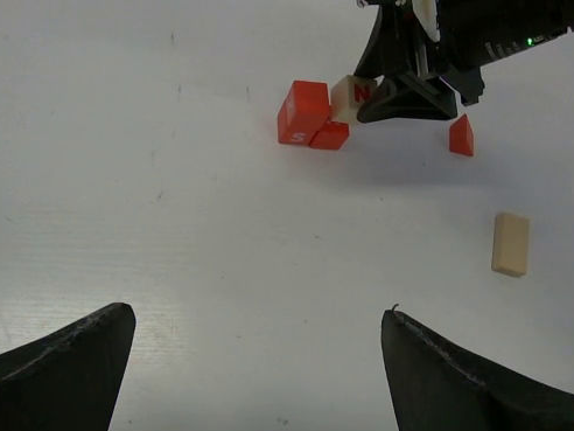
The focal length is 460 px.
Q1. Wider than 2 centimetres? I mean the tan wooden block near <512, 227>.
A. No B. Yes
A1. B.

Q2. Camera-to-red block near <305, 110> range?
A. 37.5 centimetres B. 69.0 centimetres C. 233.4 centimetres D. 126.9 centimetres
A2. A.

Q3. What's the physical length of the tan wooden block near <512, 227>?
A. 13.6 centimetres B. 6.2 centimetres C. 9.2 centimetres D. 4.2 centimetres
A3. B.

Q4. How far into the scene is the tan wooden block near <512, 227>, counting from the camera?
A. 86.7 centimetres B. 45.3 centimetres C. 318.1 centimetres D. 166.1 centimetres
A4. B.

